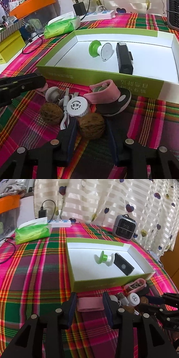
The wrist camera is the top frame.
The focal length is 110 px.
Can you see whether the white knob at [52, 93] or the walnut at [91, 127] is farther from the camera?
Answer:
the white knob
For a two-finger grasp, how wide is the white cap at [77, 107] in cm? No need to be exact.
Answer:
Around 3 cm, I'd say.
Depth to the white cap at [77, 107], please. In cm, please. No need to be exact.
Answer:
Looks like 13 cm.
